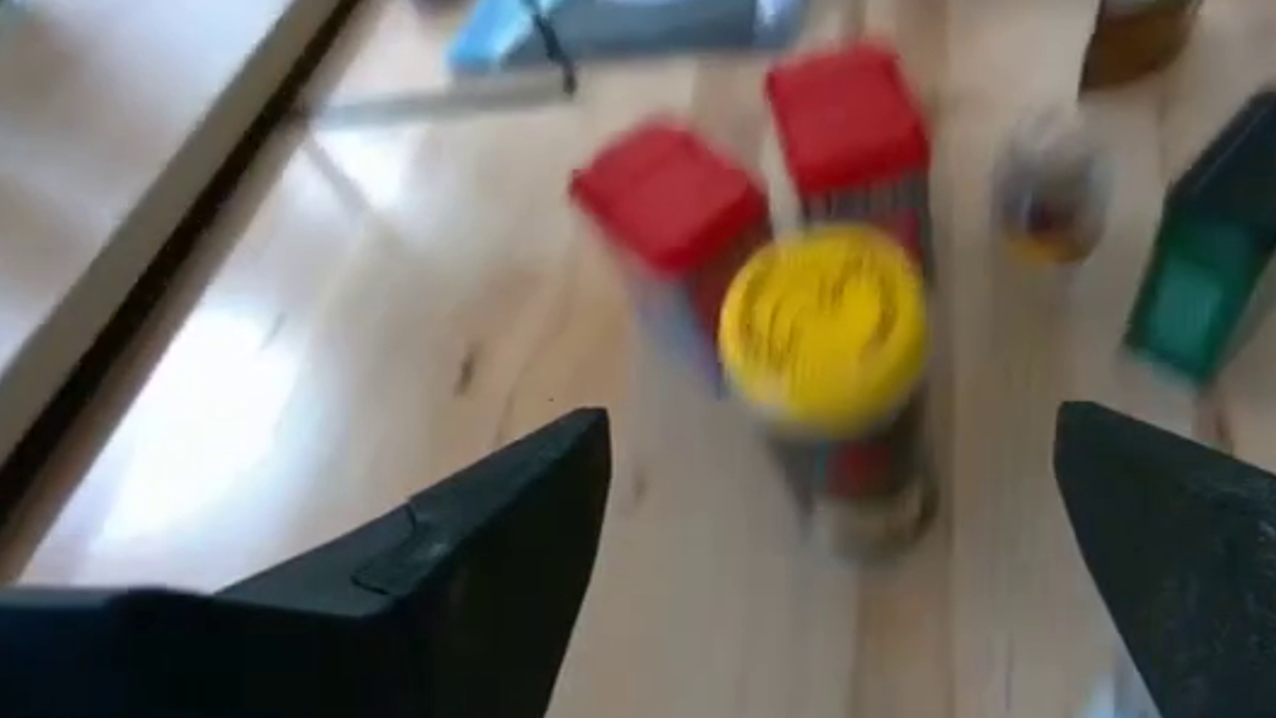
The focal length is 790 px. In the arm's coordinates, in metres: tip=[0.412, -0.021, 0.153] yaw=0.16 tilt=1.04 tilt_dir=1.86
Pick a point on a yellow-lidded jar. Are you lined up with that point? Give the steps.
Yellow-lidded jar: at (825, 320)
Going straight down, the gripper lands at: (899, 694)
Gap right in the picture ≈ -0.003 m
Gap up in the picture ≈ 0.055 m
Picture right, in the arm's axes = (cos(yaw), sin(yaw)) = (cos(0.16), sin(0.16)) = (0.987, 0.159)
Picture up, in the arm's axes = (-sin(yaw), cos(yaw)) = (-0.159, 0.987)
Move = gap right × picture right + gap up × picture up = -0.003 × (0.987, 0.159) + 0.055 × (-0.159, 0.987) = (-0.012, 0.054) m
Target = tip + move = (0.412, -0.021) + (-0.012, 0.054) = (0.400, 0.033) m
Length of the move = √((-0.012)² + 0.054²) = 0.055 m
Lined up (within 0.02 m)? 0.055 ≥ 0.02, so no
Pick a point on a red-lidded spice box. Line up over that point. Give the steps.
Red-lidded spice box: at (839, 97)
Going straight down, the gripper lands at: (899, 694)
Gap right in the picture ≈ 0.004 m
Gap up in the picture ≈ 0.164 m
Picture right, in the arm's axes = (cos(yaw), sin(yaw)) = (cos(0.16), sin(0.16)) = (0.987, 0.159)
Picture up, in the arm's axes = (-sin(yaw), cos(yaw)) = (-0.159, 0.987)
Move = gap right × picture right + gap up × picture up = 0.004 × (0.987, 0.159) + 0.164 × (-0.159, 0.987) = (-0.022, 0.163) m
Target = tip + move = (0.412, -0.021) + (-0.022, 0.163) = (0.390, 0.142) m
Length of the move = √((-0.022)² + 0.163²) = 0.164 m
Already lined up (within 0.02 m)? 0.164 ≥ 0.02, so no
